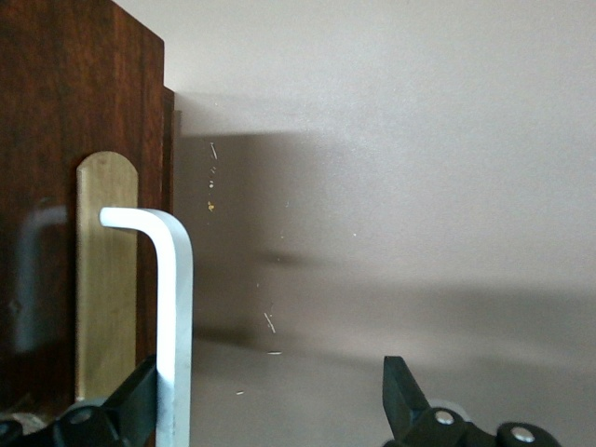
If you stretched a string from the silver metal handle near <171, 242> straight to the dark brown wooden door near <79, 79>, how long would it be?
0.081 metres.
